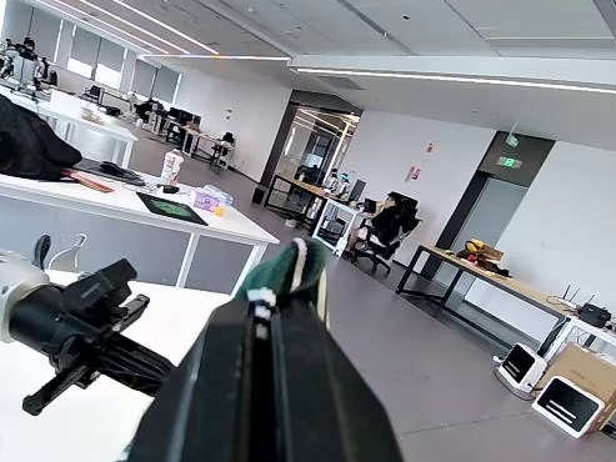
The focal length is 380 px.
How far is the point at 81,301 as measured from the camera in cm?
28.6

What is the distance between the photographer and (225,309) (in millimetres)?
81

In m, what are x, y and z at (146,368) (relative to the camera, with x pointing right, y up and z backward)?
(-0.126, -0.108, -0.282)

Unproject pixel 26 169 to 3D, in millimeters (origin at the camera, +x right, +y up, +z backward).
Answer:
(-732, 162, -947)

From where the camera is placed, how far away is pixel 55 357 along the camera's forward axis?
27.3cm

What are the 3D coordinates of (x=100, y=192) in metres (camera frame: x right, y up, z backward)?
(-0.589, 0.109, -1.044)

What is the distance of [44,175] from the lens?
3.197 feet

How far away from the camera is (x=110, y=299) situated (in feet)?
1.01

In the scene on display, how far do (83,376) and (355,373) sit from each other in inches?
11.81

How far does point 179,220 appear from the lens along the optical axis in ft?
3.56

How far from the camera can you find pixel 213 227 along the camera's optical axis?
114.8 centimetres

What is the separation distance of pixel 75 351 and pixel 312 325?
27.3 cm

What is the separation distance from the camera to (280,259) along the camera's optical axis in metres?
0.10

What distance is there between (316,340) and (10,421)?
0.49 metres

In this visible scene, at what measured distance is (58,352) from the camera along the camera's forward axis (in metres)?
0.27
